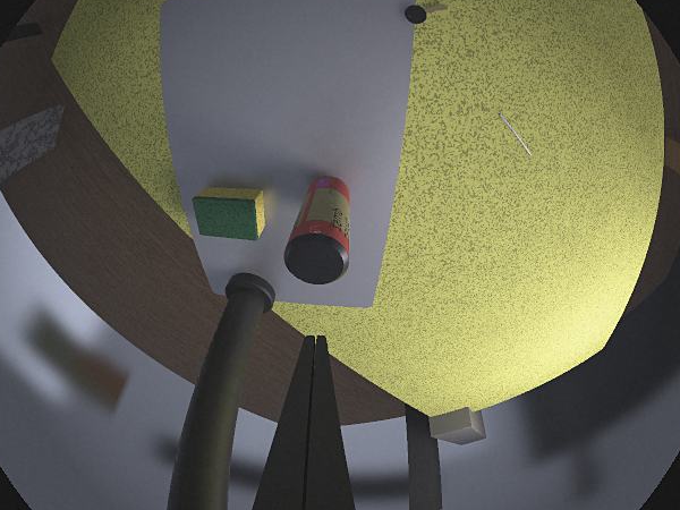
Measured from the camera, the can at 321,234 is 18.1 centimeters away.
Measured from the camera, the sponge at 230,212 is 27.7 centimeters away.
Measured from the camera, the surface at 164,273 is 175.4 centimeters away.
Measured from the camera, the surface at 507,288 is 39.0 centimeters away.
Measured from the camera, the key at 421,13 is 15.5 centimeters away.
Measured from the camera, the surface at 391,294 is 40.4 centimeters away.
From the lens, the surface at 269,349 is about 235.4 centimeters away.
